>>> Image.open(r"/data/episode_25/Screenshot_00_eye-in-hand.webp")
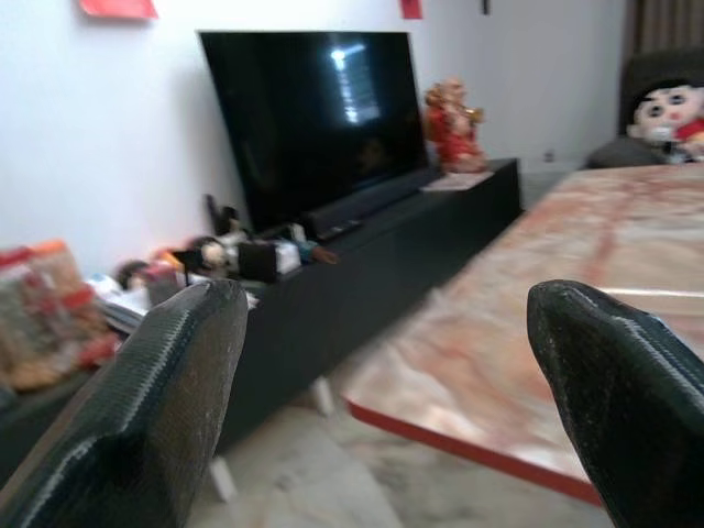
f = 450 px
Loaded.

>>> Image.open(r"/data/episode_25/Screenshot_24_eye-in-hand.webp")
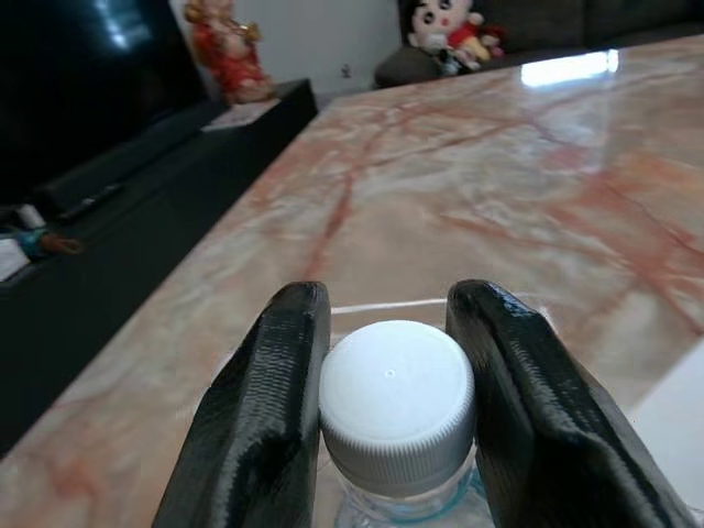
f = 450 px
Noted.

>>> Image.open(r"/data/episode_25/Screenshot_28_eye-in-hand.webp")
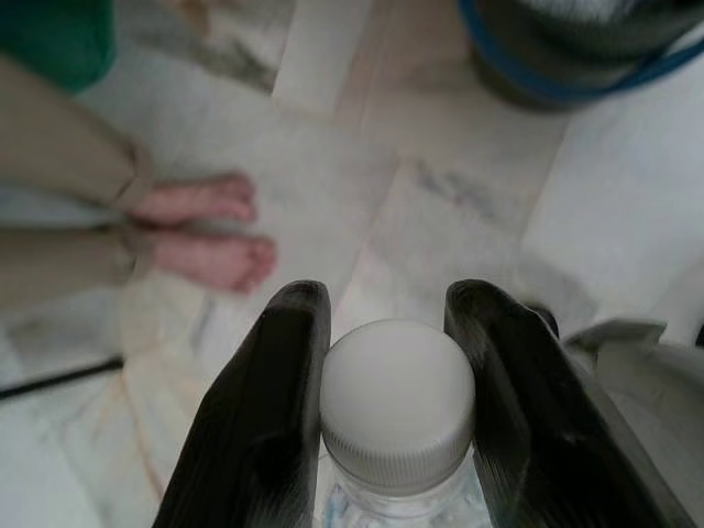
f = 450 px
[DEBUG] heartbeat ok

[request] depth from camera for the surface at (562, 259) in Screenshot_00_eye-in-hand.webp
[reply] 536mm
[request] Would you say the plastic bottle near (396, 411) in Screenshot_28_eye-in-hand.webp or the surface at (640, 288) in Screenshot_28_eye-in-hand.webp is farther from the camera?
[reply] the surface at (640, 288) in Screenshot_28_eye-in-hand.webp
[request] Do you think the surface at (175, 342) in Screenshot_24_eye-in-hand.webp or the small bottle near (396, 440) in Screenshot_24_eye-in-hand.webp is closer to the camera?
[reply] the small bottle near (396, 440) in Screenshot_24_eye-in-hand.webp
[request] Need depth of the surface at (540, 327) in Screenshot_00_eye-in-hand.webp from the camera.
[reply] 91mm
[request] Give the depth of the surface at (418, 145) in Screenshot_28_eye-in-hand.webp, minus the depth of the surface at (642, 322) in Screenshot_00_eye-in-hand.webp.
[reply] 561mm
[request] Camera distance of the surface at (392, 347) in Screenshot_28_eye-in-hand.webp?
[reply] 82mm
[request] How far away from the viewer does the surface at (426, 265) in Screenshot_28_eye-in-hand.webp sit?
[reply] 622mm
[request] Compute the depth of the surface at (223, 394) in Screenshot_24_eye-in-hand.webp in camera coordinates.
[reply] 64mm
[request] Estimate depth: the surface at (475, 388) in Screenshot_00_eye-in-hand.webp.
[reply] 348mm
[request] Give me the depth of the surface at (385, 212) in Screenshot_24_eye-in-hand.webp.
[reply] 413mm
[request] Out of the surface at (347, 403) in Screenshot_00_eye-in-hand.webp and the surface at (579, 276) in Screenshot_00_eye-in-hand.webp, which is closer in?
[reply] the surface at (347, 403) in Screenshot_00_eye-in-hand.webp
